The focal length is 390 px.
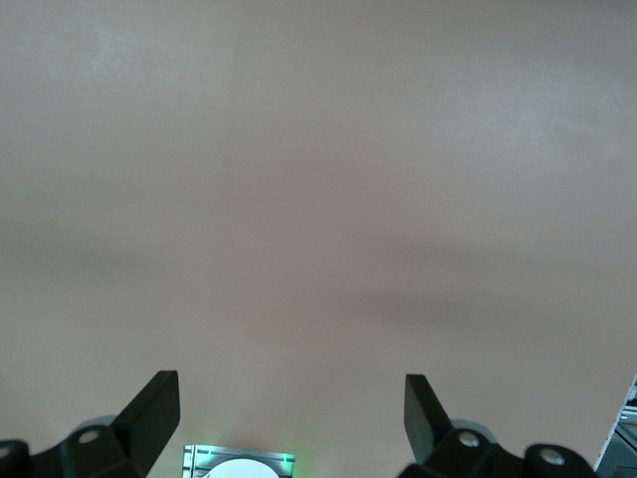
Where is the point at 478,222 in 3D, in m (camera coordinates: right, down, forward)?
(0.242, -0.028, 0.592)

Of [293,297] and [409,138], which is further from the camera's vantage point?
[293,297]

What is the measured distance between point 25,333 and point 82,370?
10.4 centimetres

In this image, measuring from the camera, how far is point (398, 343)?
643mm

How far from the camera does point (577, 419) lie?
2.320 feet

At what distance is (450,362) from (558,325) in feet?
0.637

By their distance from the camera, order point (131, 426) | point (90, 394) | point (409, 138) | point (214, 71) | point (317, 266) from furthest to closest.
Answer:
point (90, 394), point (317, 266), point (409, 138), point (214, 71), point (131, 426)

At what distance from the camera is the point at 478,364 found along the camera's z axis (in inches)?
26.11

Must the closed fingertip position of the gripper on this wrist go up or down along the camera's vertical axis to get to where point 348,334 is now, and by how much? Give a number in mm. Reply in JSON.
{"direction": "down", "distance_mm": 94}

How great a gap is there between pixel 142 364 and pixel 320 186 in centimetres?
41.4

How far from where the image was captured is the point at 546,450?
0.319 feet

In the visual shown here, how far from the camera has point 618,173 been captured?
582 mm

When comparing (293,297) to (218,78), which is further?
(293,297)

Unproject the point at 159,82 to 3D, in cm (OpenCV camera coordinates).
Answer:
(-21.7, -21.3, 51.4)

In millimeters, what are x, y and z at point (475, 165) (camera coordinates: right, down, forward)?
(228, -111, 568)

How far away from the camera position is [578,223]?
1.972ft

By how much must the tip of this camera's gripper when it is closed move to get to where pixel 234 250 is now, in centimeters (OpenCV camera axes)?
(-12.0, -4.5, 42.0)

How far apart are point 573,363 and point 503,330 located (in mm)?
156

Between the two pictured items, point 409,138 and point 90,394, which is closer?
point 409,138

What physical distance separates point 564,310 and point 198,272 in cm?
60.4

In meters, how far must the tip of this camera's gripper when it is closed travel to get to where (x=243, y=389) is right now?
0.541

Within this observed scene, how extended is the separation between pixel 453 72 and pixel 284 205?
302 millimetres

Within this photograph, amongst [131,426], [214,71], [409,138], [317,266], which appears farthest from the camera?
[317,266]

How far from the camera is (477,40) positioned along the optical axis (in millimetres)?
520

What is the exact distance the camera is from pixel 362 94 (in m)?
0.532

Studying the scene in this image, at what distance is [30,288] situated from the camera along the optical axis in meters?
0.584

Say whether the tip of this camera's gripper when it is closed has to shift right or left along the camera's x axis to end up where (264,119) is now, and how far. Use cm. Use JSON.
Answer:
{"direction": "left", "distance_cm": 6.8}
